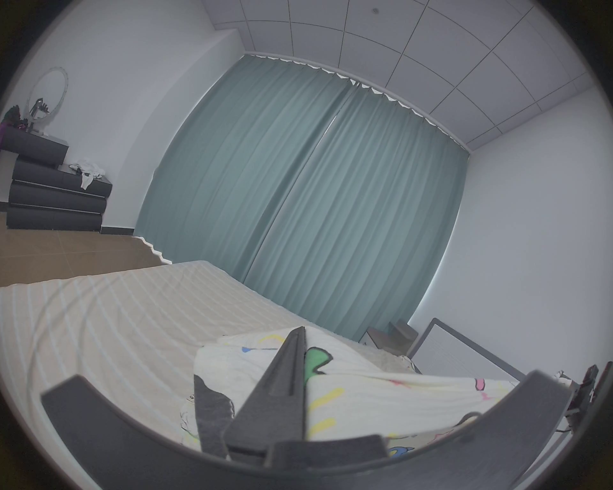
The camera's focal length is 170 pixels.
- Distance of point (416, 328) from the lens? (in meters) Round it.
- About 1.31m.
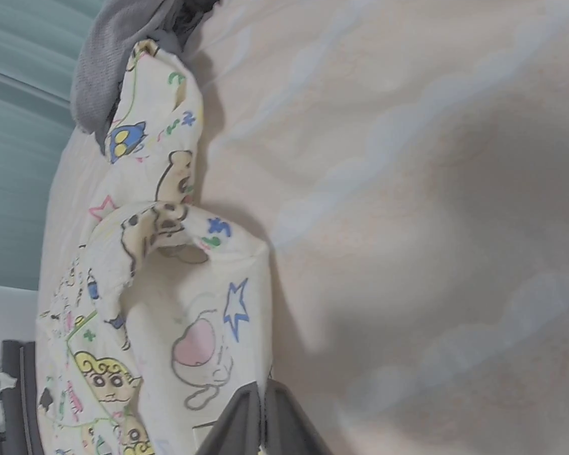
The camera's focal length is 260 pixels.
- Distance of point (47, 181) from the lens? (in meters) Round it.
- About 1.15m.
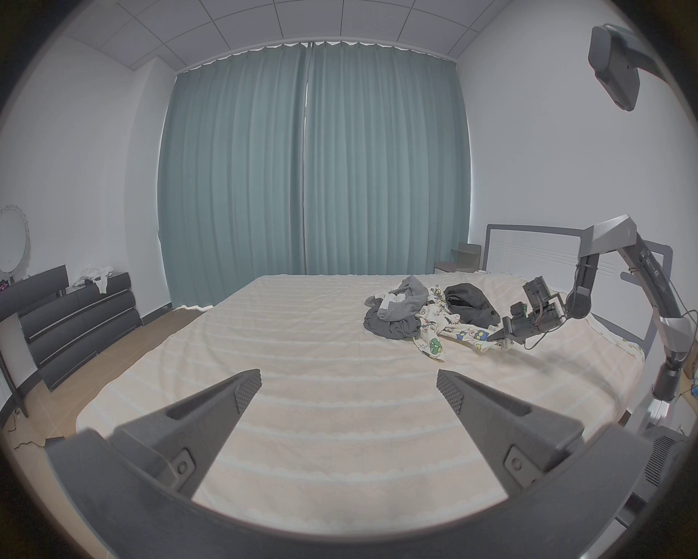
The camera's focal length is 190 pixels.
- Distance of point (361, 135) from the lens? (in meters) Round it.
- About 1.44m.
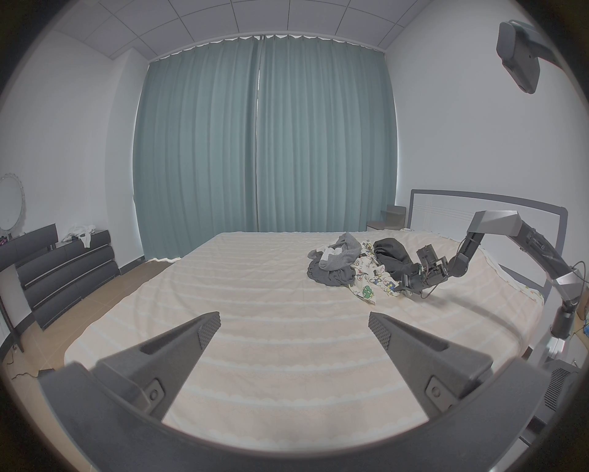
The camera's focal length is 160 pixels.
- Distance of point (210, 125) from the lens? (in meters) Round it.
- About 1.39m.
